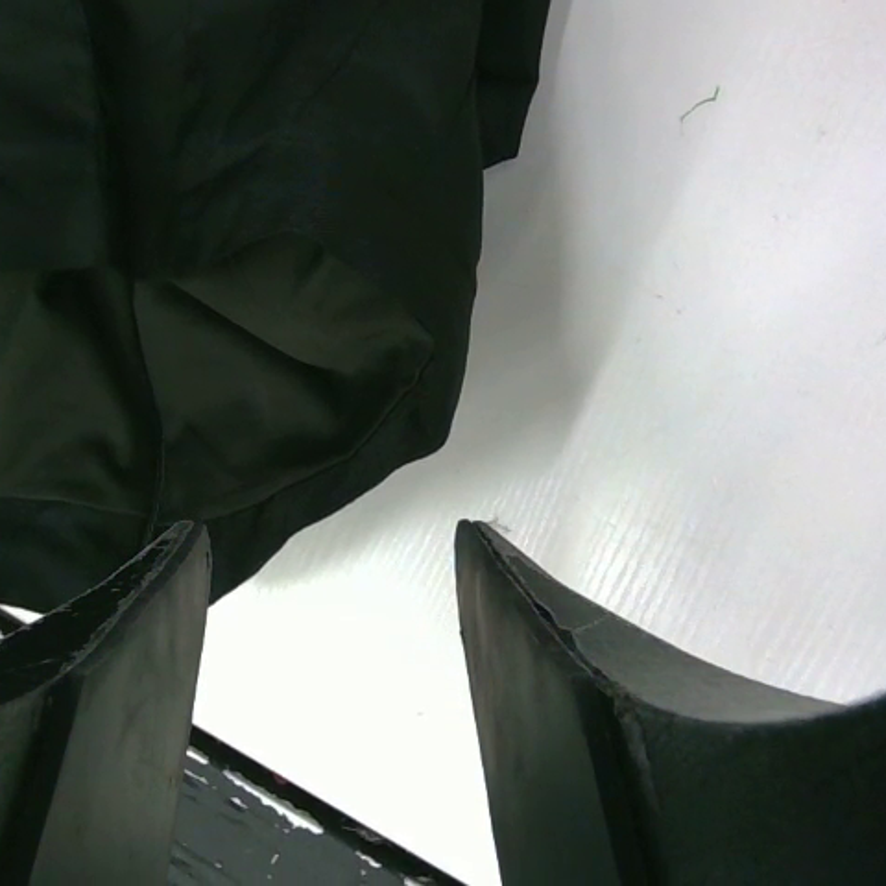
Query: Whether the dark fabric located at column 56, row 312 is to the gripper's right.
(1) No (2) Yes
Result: 1
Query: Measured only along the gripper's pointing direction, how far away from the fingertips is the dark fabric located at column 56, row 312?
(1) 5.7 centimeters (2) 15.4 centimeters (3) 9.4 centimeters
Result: 2
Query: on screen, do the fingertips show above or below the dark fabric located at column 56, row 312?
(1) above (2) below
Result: 2
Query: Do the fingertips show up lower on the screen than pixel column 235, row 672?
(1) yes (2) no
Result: 2
